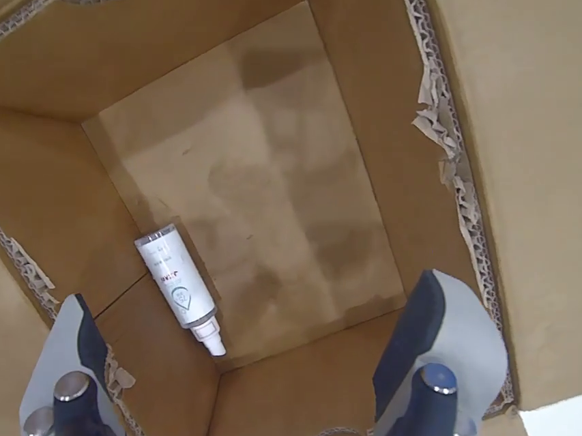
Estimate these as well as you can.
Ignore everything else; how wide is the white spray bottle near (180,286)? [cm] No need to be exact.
That'd be about 4 cm.

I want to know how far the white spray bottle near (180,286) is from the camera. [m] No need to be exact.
It's 0.30 m away.

